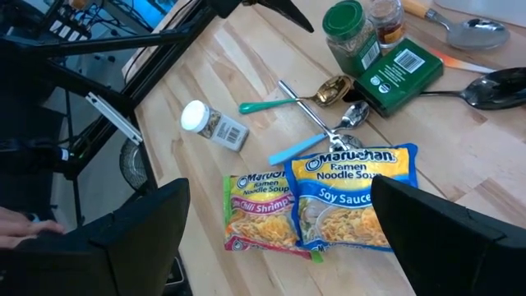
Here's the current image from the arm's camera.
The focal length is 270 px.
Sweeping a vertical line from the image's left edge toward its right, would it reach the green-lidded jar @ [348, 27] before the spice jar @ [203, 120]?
No
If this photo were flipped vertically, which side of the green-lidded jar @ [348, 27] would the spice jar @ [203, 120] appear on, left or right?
Left
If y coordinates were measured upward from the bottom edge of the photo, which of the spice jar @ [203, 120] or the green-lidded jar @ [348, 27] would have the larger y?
The green-lidded jar
